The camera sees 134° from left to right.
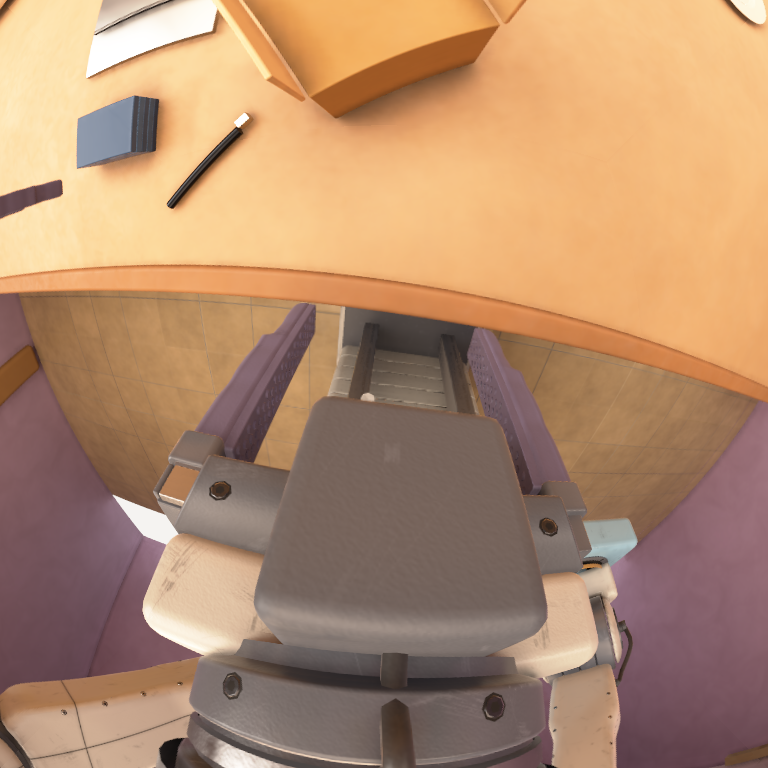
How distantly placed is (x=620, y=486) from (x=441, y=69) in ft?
9.739

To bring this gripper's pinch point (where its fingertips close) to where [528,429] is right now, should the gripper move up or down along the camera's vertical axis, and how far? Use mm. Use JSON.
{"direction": "down", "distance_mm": 43}

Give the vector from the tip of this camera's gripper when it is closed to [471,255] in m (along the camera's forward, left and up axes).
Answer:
(0.260, -0.117, 0.152)

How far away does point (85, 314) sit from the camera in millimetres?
1494

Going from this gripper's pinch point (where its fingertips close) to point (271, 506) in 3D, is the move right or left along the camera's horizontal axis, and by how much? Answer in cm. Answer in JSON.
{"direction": "left", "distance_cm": 2.6}

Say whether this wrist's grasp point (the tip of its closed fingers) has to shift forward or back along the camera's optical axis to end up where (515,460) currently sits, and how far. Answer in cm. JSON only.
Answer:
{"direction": "back", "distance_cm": 7.0}

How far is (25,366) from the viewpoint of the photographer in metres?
1.528

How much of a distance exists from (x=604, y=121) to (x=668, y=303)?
33.5 cm

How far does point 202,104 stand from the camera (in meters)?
0.297

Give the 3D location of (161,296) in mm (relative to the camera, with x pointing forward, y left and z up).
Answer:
(1436, 1187, 467)

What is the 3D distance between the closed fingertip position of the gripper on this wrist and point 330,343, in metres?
1.436

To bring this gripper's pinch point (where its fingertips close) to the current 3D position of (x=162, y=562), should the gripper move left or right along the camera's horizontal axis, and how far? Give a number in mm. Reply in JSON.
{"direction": "left", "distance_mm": 43}

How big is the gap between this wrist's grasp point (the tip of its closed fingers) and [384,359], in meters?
1.097

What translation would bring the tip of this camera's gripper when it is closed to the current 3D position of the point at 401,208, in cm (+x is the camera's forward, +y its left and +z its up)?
(22.9, -1.8, 20.5)

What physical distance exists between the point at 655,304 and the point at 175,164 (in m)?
0.821

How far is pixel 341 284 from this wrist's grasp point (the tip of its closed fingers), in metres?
0.315

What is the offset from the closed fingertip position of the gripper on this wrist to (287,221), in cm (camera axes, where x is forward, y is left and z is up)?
(24.3, 14.0, 20.0)

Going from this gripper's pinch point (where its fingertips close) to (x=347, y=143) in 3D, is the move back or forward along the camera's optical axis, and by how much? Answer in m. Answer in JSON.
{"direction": "forward", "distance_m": 0.179}

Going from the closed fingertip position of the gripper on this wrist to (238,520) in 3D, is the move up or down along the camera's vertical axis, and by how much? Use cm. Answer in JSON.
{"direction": "down", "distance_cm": 5.3}

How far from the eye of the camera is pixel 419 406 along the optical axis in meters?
1.054
